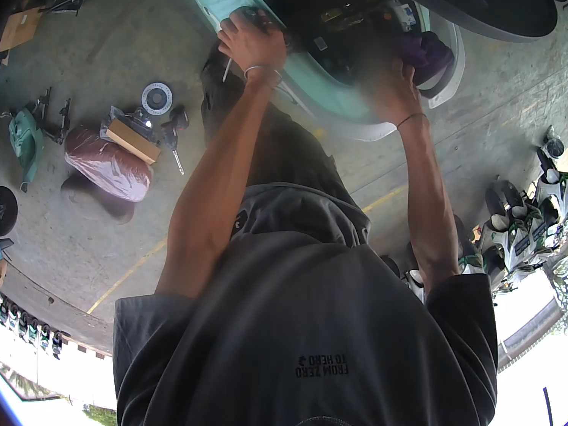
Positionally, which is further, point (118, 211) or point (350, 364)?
point (118, 211)

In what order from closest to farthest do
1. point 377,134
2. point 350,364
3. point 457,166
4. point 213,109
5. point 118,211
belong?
point 350,364, point 377,134, point 213,109, point 118,211, point 457,166

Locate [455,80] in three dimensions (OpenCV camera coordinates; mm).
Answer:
(339, -272, 317)

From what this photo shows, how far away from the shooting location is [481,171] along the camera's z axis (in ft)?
6.019

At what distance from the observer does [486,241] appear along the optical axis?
2040 millimetres

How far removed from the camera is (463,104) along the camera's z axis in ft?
3.937

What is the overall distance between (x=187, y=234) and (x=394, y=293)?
239 mm

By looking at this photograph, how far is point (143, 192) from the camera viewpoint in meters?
1.209

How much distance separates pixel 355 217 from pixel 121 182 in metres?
1.272

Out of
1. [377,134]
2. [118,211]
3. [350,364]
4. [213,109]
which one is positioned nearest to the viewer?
[350,364]

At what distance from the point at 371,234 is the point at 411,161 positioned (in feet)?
6.052

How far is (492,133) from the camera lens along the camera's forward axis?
146.8 centimetres

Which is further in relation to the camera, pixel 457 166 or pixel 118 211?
pixel 457 166

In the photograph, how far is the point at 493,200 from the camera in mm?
1974

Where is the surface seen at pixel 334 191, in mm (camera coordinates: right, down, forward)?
(107, -47, 493)

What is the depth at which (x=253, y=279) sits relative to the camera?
9.81 inches

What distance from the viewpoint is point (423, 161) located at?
0.908 feet

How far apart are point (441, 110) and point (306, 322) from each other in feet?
5.457

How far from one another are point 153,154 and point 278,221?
1057 mm

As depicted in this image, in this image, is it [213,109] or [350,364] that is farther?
[213,109]

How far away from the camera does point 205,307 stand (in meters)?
0.198

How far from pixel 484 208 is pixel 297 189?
3146mm

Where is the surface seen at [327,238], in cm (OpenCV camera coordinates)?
(7.7, 4.6, 40.9)
